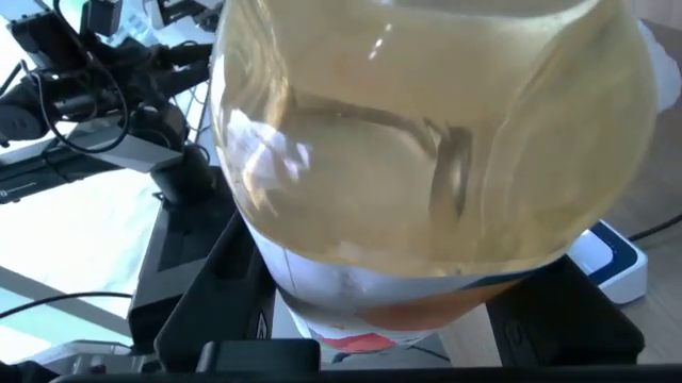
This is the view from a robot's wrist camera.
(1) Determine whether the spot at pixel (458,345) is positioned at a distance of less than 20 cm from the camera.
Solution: No.
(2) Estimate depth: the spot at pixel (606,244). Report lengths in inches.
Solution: ~11.9 in.
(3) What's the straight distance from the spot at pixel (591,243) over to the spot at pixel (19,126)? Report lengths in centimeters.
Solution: ~65.7 cm.
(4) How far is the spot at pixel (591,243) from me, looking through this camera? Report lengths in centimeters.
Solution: ~31.0 cm.
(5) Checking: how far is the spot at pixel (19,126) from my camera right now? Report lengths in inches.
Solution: ~17.2 in.
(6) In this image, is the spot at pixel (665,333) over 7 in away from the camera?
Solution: Yes.
